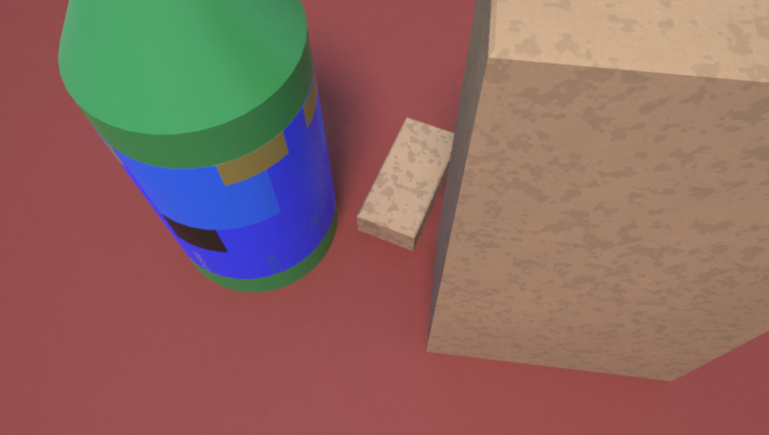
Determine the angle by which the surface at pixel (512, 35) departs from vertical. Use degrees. 90
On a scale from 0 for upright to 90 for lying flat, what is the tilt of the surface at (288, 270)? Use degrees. 1
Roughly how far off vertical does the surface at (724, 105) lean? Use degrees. 0
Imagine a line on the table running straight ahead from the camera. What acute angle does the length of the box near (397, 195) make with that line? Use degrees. 24
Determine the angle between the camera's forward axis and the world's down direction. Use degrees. 28
